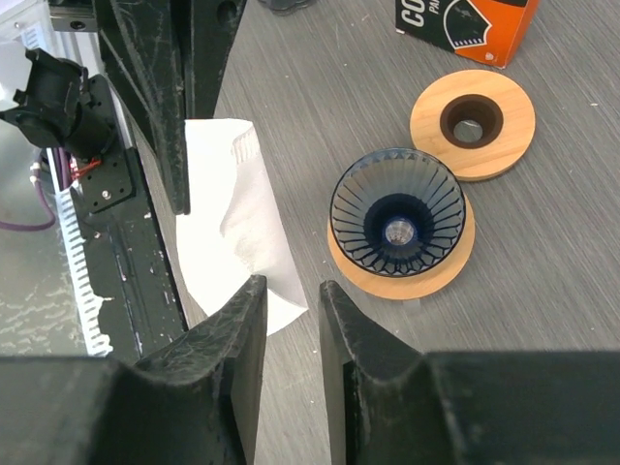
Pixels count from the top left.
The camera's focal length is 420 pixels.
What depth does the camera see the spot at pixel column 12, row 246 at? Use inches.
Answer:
Around 21.8 in.
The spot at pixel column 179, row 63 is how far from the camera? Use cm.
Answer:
Close to 15.0 cm.
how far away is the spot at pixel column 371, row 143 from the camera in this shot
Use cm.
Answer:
I'd estimate 47.7 cm.
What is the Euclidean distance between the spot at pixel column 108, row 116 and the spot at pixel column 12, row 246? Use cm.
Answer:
The distance is about 22.0 cm.
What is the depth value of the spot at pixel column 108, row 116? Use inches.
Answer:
Maybe 22.1 in.
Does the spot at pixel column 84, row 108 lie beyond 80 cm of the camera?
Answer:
Nope
